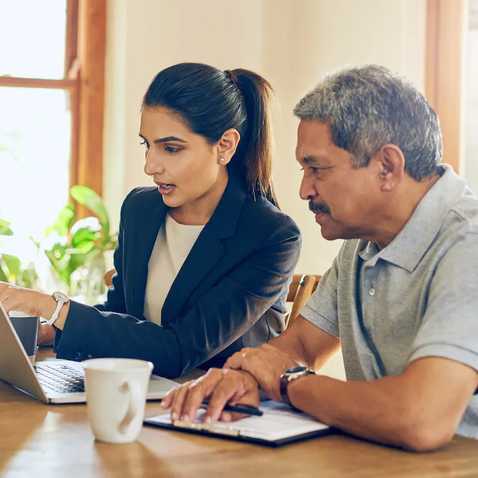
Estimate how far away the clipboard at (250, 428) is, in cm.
119.8
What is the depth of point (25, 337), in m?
1.601
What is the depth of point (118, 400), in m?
1.122
